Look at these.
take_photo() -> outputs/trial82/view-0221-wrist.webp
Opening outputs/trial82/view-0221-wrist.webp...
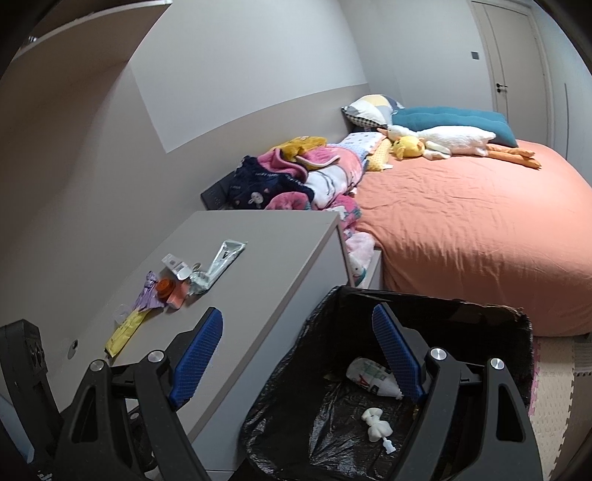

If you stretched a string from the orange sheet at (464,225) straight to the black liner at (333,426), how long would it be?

approx. 77.6 centimeters

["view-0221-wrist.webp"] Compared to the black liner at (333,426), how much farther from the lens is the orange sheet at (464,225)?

approx. 32.8 centimeters

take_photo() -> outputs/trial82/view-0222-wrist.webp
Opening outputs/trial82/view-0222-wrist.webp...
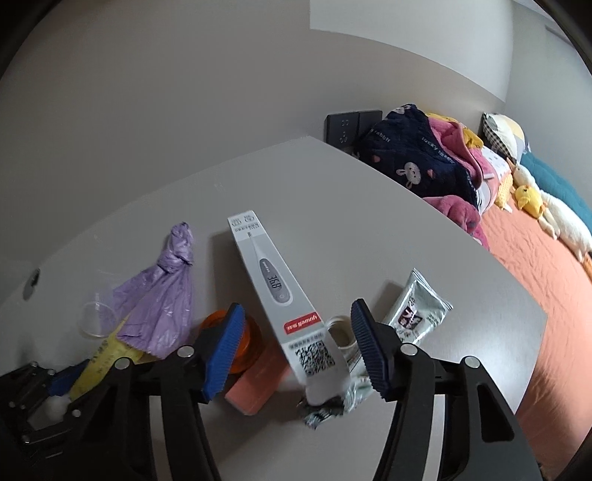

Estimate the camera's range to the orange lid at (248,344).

approx. 12.5 centimeters

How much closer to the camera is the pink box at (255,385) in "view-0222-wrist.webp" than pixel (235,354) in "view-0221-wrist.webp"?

13.3 centimeters

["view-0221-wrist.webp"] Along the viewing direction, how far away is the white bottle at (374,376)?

approx. 39.1 centimeters

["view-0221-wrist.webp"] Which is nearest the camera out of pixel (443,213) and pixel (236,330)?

pixel (236,330)

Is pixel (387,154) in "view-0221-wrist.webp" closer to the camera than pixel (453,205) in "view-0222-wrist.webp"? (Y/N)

N

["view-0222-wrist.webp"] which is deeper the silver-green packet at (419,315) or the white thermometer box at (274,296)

the silver-green packet

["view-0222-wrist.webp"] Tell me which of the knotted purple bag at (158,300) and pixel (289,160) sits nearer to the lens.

the knotted purple bag at (158,300)

